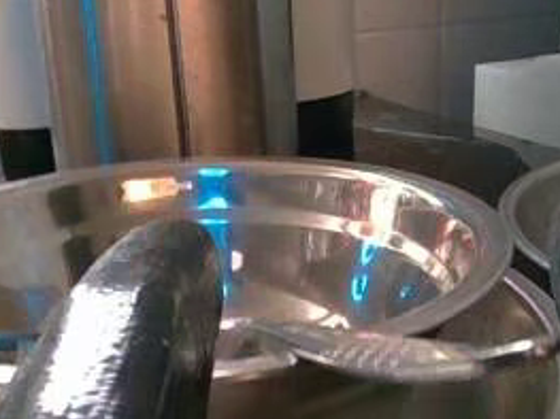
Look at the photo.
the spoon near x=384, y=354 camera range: 13 centimetres
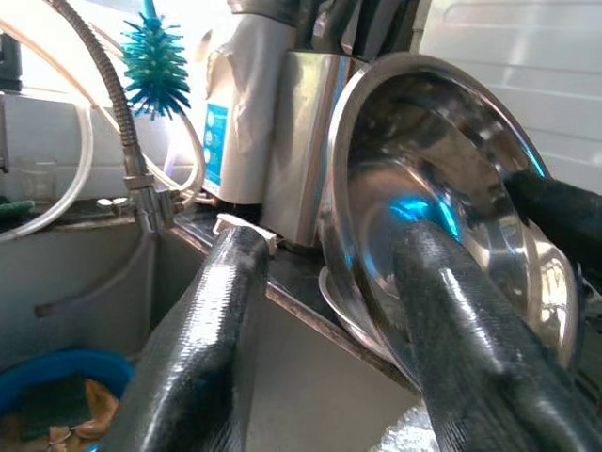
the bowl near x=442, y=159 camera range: 18 centimetres
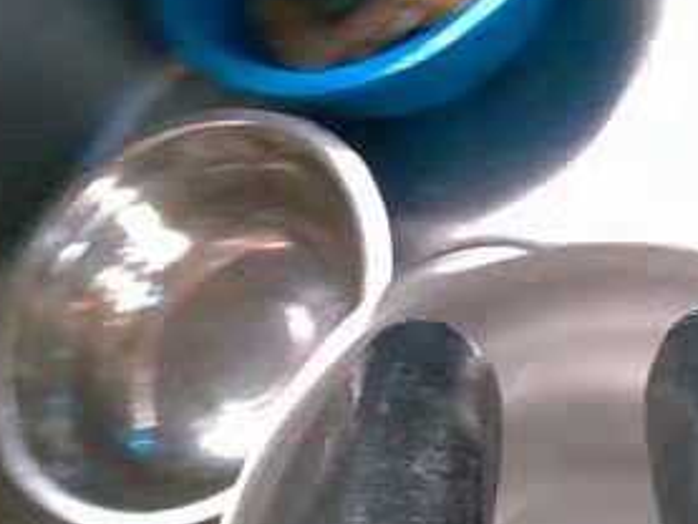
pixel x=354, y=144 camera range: 35 centimetres
